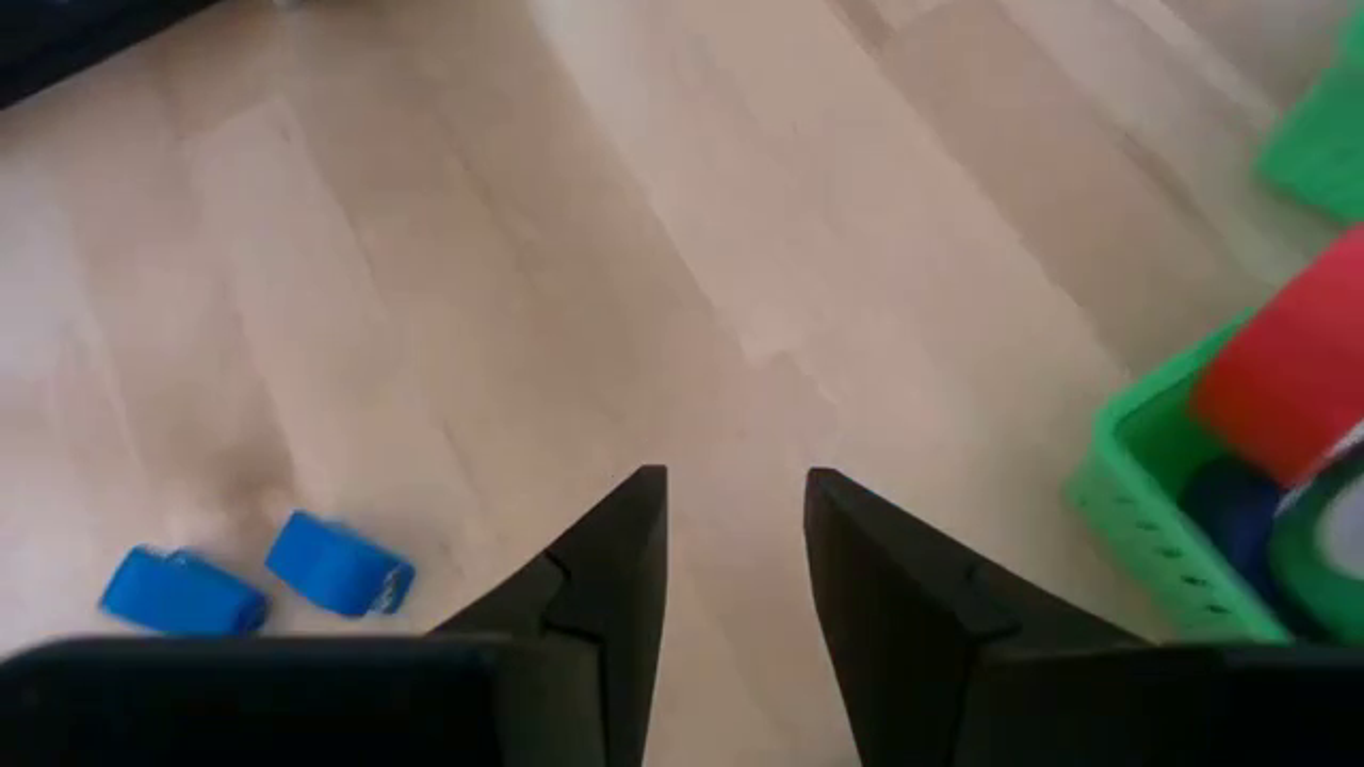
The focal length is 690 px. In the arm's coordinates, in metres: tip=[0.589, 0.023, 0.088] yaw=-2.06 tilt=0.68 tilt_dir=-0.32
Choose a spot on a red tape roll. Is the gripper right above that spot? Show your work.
Red tape roll: at (1281, 384)
Going straight down, the gripper lands at: (761, 548)
Gap right in the picture ~ 0.103 m
Gap up in the picture ~ 0.025 m
Picture right, in the arm's axes = (cos(yaw), sin(yaw)) = (cos(-2.06), sin(-2.06)) = (-0.470, -0.883)
Picture up, in the arm's axes = (-sin(yaw), cos(yaw)) = (0.883, -0.470)
Move = gap right * picture right + gap up * picture up = 0.103 * (-0.470, -0.883) + 0.025 * (0.883, -0.470) = (-0.026, -0.103) m
Goal = tip + move = (0.589, 0.023) + (-0.026, -0.103) = (0.563, -0.080) m
Distance to move = sqrt((-0.026)**2 + (-0.103)**2) = 0.106 m
Lined up (within 0.02 m)? 0.106 >= 0.02, so no
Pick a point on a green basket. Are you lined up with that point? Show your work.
Green basket: at (1154, 446)
Going straight down, the gripper lands at: (761, 548)
Gap right in the picture ~ 0.101 m
Gap up in the picture ~ 0.023 m
Picture right, in the arm's axes = (cos(yaw), sin(yaw)) = (cos(-2.06), sin(-2.06)) = (-0.470, -0.883)
Picture up, in the arm's axes = (-sin(yaw), cos(yaw)) = (0.883, -0.470)
Move = gap right * picture right + gap up * picture up = 0.101 * (-0.470, -0.883) + 0.023 * (0.883, -0.470) = (-0.027, -0.100) m
Goal = tip + move = (0.589, 0.023) + (-0.027, -0.100) = (0.562, -0.077) m
Distance to move = sqrt((-0.027)**2 + (-0.100)**2) = 0.104 m
Lined up (within 0.02 m)? 0.104 >= 0.02, so no
